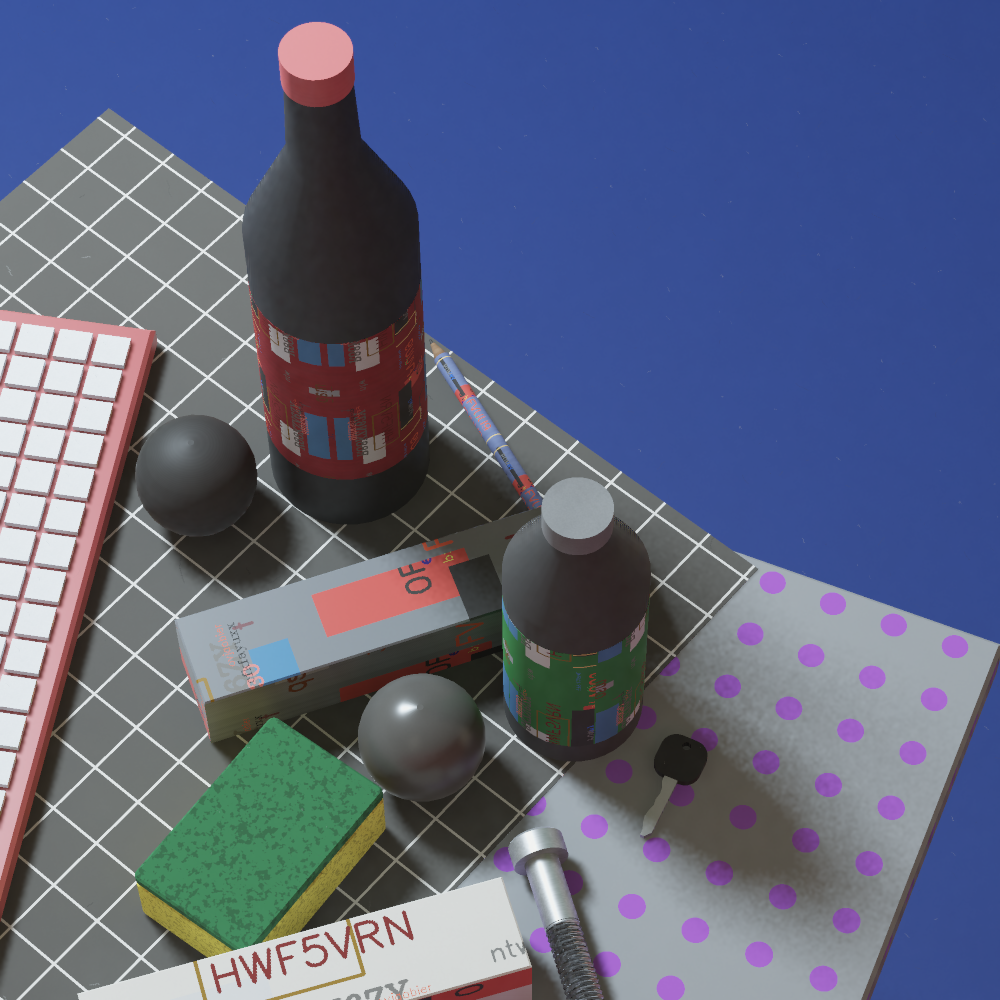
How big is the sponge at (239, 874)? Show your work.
Physical size ≈ 10.2 cm
Edge pixels: (185, 940), (336, 759)
Apparent size = √((336 − 185)² + (940 − 759)²) = 236 px
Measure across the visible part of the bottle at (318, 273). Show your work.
Physical size ≈ 7.4 cm
Edge pixels: (248, 277), (420, 268)
Apparent size = √((420 − 248)² + (277 − 268)²) = 172 px
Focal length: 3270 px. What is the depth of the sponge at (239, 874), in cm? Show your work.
Distance = focal length × physical size ÷ apparent size = 3270 × 10.2 ÷ 236 = 141.3 cm
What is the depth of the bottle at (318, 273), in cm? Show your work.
Distance = focal length × physical size ÷ apparent size = 3270 × 7.4 ÷ 172 = 140.7 cm
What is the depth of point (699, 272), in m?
2.449
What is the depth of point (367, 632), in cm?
146.8
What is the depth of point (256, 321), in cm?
144.1
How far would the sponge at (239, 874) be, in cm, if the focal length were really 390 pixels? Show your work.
Distance = focal length × physical size ÷ apparent size = 390 × 10.2 ÷ 236 = 16.9 cm
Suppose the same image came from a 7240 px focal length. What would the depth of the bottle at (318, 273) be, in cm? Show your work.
Distance = focal length × physical size ÷ apparent size = 7240 × 7.4 ÷ 172 = 311.5 cm
